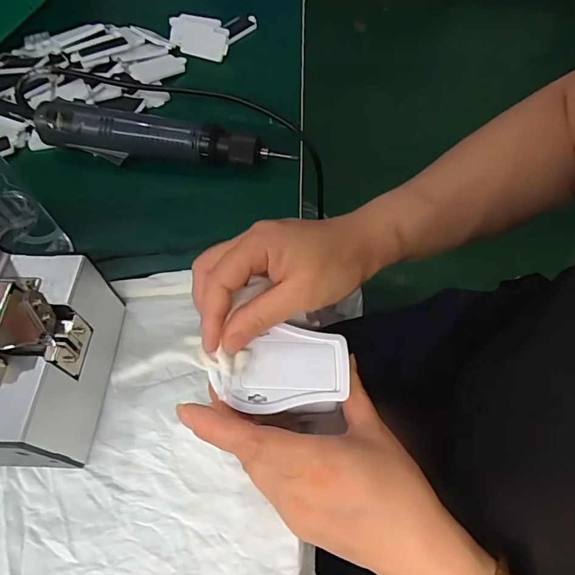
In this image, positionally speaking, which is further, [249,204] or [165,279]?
[249,204]

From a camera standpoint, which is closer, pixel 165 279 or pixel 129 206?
pixel 165 279

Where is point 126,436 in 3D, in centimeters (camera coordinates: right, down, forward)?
(-11.5, 10.7, 30.6)

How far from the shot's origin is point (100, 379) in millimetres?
322

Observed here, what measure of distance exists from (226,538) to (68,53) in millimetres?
545

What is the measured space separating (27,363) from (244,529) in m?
0.17

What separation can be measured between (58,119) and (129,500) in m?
0.36

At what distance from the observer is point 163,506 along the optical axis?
0.28 meters

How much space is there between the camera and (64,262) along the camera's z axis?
288mm

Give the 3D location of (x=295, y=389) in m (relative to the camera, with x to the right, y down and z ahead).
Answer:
(0.005, 0.064, 0.270)

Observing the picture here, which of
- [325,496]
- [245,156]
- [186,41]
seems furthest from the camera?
[186,41]

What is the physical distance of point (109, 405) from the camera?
31.6 cm

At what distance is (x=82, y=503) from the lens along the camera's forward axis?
0.28 metres

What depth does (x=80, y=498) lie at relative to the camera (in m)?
0.28

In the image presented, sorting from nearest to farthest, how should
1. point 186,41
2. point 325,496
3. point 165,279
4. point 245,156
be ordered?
point 325,496 < point 165,279 < point 245,156 < point 186,41

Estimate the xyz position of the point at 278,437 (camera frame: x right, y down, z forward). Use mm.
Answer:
(-5, 82, 234)

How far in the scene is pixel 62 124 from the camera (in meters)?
0.43

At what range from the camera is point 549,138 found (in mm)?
308

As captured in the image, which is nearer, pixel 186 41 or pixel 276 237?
pixel 276 237

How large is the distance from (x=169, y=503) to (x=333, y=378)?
136 mm

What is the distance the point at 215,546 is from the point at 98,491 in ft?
0.29

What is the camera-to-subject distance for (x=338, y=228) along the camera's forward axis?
271mm
